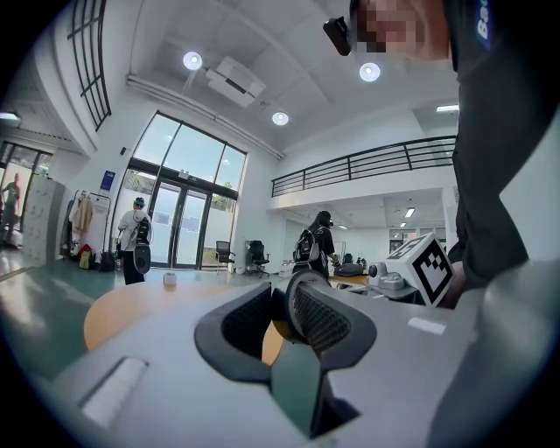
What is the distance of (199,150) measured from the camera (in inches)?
153.51

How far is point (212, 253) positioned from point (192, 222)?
1.217m

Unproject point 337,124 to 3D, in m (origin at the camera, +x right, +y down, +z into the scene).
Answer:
(2.051, -3.563, 4.058)

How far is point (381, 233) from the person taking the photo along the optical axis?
246.01 inches

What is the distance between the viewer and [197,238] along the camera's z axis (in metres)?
3.824

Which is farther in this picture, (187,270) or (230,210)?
(230,210)

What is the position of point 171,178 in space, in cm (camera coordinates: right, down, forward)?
(-335.4, -127.2, 323.1)

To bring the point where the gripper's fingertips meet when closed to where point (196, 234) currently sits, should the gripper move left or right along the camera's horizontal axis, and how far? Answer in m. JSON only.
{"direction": "left", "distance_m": 2.742}

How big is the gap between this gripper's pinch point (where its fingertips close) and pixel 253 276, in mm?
4558

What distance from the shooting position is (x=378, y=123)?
306.6 centimetres

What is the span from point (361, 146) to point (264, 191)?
397.1 centimetres

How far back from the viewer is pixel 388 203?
3356mm

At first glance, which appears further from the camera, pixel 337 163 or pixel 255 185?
pixel 255 185

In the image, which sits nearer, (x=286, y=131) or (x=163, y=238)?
(x=163, y=238)

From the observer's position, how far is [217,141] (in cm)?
436.1

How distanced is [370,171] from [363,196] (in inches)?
31.00

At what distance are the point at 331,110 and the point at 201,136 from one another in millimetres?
4809

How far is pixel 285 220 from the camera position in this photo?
6.356 metres

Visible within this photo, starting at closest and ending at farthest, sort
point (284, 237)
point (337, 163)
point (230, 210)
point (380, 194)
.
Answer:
1. point (380, 194)
2. point (337, 163)
3. point (230, 210)
4. point (284, 237)

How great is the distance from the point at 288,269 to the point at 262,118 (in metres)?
6.772

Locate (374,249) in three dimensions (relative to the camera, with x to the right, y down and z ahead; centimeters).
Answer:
(508.6, 158.9, 629.3)

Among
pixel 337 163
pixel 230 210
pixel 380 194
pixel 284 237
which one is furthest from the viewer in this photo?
pixel 284 237

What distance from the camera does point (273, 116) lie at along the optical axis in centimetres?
386.6

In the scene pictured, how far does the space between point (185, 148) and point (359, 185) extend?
550.1 cm

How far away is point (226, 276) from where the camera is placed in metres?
3.739

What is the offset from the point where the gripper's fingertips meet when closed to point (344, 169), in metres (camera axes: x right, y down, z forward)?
(1.845, -1.585, 3.465)

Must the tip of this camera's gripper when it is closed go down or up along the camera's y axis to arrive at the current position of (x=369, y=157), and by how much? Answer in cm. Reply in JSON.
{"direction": "up", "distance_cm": 182.1}
